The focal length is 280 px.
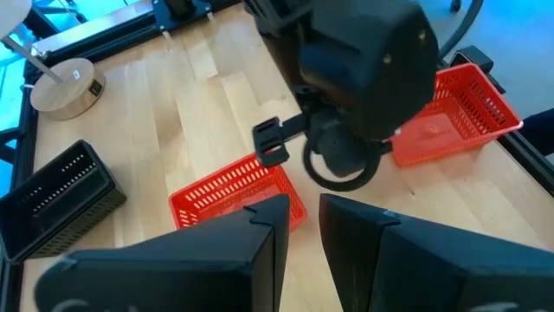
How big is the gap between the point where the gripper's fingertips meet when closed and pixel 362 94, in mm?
75

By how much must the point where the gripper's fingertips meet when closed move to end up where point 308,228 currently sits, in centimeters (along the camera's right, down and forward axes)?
(2.8, 7.4, 26.5)

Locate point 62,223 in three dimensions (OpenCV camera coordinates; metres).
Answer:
(-0.297, 0.088, 0.379)

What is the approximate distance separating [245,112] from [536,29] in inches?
71.24

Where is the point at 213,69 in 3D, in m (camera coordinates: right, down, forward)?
(-0.131, -0.176, 0.554)

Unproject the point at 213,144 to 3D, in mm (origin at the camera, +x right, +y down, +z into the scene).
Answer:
(-110, -24, 468)

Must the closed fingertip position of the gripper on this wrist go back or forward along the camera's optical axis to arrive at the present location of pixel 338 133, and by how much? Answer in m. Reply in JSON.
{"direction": "forward", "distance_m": 0.125}

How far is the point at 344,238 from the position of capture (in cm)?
7.9

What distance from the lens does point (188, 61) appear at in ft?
1.905

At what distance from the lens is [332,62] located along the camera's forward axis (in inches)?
6.29

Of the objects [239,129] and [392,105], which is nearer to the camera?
[392,105]

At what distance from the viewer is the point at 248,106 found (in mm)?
494

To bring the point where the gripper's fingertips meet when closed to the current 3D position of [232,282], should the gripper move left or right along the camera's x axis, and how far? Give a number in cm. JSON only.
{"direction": "left", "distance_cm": 1.6}

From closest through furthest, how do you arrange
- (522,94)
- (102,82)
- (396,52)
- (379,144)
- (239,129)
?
1. (396,52)
2. (379,144)
3. (239,129)
4. (102,82)
5. (522,94)

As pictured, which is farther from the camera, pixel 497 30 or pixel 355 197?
pixel 497 30

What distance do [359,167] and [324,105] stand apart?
0.202ft

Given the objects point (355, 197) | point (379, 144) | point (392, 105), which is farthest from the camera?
point (355, 197)

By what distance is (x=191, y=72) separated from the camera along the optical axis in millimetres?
561

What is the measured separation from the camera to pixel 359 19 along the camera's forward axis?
5.66 inches

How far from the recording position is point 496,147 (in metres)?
0.383

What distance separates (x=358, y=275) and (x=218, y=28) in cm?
65.1

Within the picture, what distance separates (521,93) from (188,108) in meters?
1.533

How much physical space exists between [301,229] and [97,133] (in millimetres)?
428

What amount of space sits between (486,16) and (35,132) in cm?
208.3

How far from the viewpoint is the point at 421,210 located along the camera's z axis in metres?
0.361

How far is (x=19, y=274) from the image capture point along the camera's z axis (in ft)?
1.358

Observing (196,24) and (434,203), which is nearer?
(434,203)
